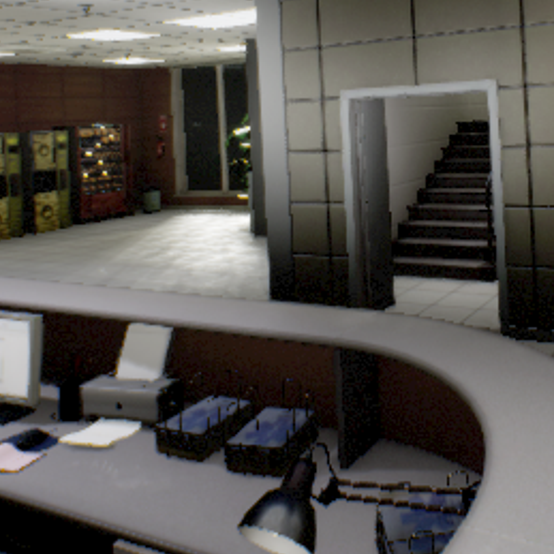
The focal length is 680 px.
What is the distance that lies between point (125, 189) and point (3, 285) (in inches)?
481

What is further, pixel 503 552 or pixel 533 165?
pixel 533 165

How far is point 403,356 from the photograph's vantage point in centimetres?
215

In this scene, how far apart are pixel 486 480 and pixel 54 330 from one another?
2.64 m

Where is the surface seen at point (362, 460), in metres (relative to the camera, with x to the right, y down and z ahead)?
(0.31, 0.59, 2.49)

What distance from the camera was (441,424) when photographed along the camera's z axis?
2.41 metres

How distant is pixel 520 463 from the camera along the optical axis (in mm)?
1459

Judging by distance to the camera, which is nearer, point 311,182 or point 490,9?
point 490,9

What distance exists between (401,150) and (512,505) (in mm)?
7754

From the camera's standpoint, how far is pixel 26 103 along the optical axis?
14.5 meters

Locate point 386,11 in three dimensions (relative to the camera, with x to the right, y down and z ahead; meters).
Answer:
(0.95, -2.36, 5.76)

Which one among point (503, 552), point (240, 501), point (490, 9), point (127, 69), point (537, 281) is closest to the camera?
point (503, 552)

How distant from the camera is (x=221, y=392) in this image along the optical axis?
3.06m

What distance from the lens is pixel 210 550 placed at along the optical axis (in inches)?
84.8

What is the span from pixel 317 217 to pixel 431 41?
204cm

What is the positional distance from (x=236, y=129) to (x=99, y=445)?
1178cm

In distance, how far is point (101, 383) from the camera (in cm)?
305

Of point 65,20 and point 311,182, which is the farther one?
point 65,20

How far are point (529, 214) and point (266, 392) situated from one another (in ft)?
11.0

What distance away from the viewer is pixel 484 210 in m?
8.29

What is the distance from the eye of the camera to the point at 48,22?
8.84 metres

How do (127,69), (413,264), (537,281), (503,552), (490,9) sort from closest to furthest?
(503,552) < (490,9) < (537,281) < (413,264) < (127,69)

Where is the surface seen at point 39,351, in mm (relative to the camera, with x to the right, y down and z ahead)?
(-897, 247, 3125)
